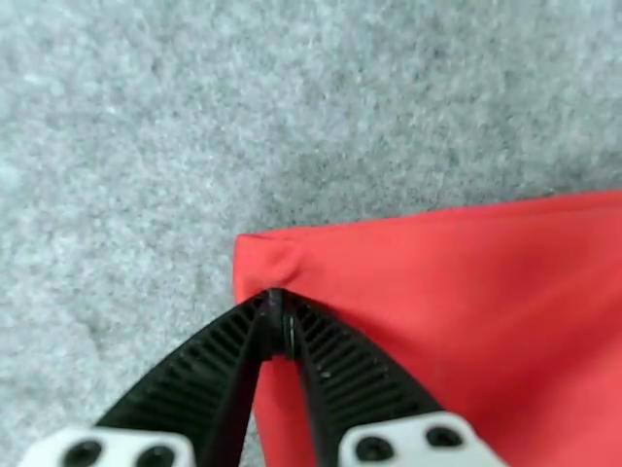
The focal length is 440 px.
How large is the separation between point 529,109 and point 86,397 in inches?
5.47

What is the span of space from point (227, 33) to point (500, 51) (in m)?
0.066

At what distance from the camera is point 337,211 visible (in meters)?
0.114

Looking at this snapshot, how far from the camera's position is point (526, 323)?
0.124 m

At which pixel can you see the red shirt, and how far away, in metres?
[466,310], 0.122 metres

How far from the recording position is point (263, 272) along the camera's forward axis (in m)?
0.116

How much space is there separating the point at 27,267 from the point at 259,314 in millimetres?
60

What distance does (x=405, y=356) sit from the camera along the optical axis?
0.125m

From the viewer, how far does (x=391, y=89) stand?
0.356ft

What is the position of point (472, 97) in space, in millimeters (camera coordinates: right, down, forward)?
(43, -32, 110)

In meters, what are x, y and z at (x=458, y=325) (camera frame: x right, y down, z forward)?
(0.044, 0.027, 0.123)

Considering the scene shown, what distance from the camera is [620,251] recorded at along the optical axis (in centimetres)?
11.9

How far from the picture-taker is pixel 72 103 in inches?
4.13

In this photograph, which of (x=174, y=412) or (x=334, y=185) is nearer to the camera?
(x=174, y=412)

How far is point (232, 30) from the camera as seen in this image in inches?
4.07

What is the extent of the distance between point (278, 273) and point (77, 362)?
0.059 meters

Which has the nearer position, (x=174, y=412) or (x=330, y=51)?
(x=174, y=412)
